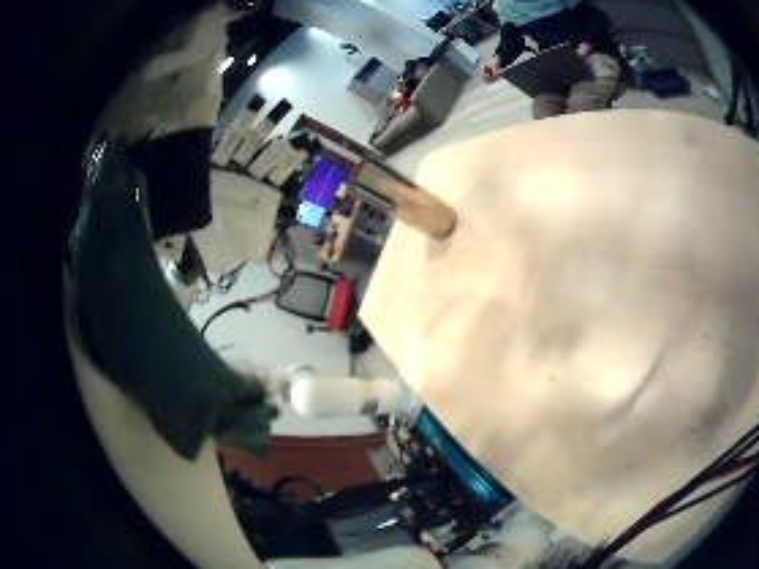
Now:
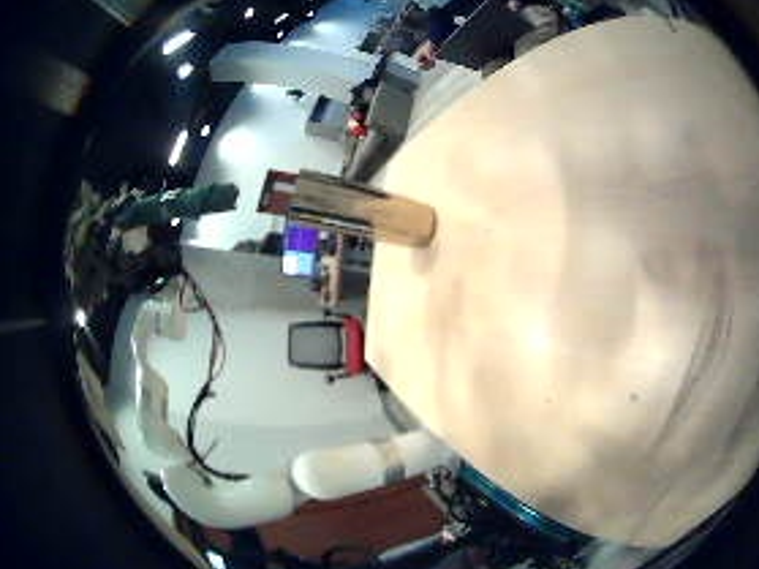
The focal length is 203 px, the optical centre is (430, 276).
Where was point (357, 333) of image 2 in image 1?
[348, 293]
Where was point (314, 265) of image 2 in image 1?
[322, 219]
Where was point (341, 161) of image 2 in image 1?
[373, 125]
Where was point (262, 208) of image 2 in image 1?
[287, 149]
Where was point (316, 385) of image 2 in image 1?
[295, 331]
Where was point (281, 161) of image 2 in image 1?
[316, 110]
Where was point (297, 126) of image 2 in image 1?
[341, 80]
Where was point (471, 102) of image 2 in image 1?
[516, 134]
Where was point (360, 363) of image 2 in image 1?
[343, 321]
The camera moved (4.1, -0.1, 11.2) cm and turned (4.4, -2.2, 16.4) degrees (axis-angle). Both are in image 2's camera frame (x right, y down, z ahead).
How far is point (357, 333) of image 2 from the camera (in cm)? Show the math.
In image 1: (348, 293)
Lens distortion: small
Without the rotation = (348, 293) rotated by (-4.4, 2.2, -16.4) degrees = (366, 330)
Shift in x = 366 − 357 = 9 px, too small to triangulate
Estimated depth ≈ 163.4 cm
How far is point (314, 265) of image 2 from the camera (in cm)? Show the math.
In image 1: (322, 219)
Lens distortion: too large to triangulate
Estimated depth ≈ 192.6 cm
